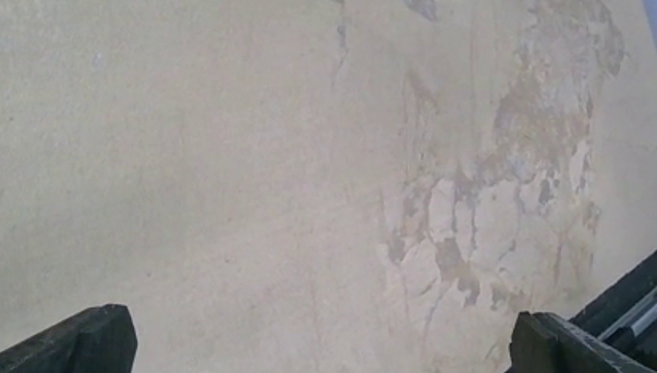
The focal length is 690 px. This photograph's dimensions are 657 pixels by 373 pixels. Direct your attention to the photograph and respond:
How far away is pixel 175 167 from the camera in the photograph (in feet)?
1.052

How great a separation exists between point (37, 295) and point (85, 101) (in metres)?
0.084

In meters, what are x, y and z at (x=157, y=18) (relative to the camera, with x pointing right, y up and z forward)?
(-0.080, 0.079, 0.330)

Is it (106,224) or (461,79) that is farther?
(461,79)

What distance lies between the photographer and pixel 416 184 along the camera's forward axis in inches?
16.71

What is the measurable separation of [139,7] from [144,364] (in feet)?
0.530

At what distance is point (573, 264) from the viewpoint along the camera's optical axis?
0.522 metres

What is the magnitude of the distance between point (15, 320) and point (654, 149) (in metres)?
0.588

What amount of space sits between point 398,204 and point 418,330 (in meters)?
0.075

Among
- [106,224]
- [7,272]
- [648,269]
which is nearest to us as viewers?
[7,272]

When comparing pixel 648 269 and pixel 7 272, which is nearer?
pixel 7 272

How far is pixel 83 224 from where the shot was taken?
0.947ft

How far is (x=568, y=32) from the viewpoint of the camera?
1.912 ft

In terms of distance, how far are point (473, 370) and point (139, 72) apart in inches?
10.50

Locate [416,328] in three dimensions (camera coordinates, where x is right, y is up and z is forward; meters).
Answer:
(0.052, -0.084, 0.402)

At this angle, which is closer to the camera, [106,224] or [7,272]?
[7,272]

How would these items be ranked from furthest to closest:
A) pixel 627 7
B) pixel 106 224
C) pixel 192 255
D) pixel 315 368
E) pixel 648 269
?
pixel 627 7, pixel 648 269, pixel 315 368, pixel 192 255, pixel 106 224

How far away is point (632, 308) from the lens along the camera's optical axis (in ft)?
1.876

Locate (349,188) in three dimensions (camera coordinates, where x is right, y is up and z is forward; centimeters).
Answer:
(1.2, -0.1, 38.8)

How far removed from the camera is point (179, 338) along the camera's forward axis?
0.306m

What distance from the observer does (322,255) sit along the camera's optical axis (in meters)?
0.367

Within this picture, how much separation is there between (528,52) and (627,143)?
15.8 cm

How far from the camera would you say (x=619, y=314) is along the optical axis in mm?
555
